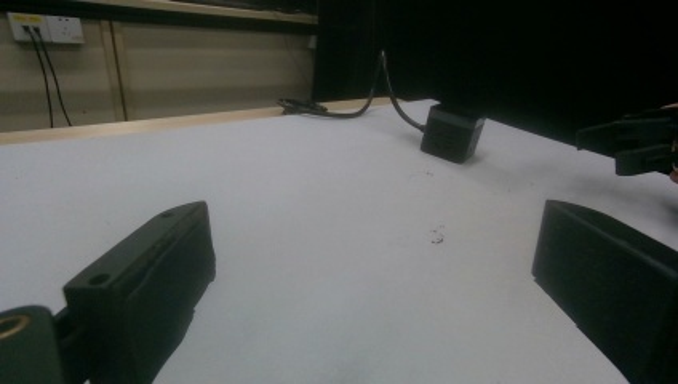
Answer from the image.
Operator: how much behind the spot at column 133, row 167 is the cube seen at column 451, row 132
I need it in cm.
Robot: 10.6 centimeters
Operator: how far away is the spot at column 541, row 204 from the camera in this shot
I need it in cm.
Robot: 36.1 centimeters
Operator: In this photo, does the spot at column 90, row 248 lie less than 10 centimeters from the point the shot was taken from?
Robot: no
